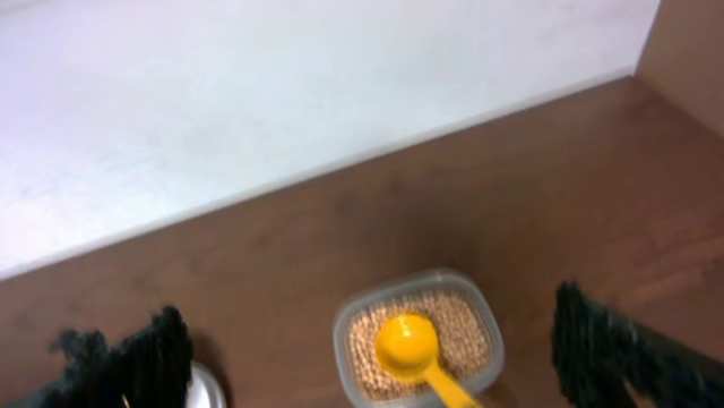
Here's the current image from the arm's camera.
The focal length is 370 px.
I'd like the distance from the camera to pixel (453, 257). (Unit: inches) Round it. Leave out the unit. -> 19
Okay, pixel (479, 307) versus pixel (188, 120): which one's closer to the camera? -> pixel (479, 307)
distance from camera to pixel (51, 235), in inches? Round it. Leave out the unit. -> 23
